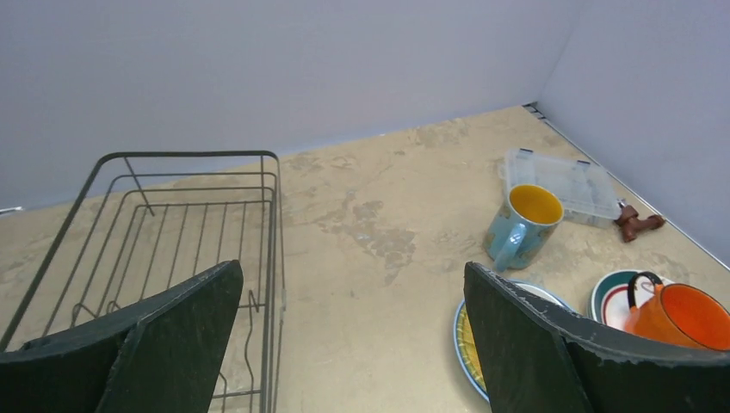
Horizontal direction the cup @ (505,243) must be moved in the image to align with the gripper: left.
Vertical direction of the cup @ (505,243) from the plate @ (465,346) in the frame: up
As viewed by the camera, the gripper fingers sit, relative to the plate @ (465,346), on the left.
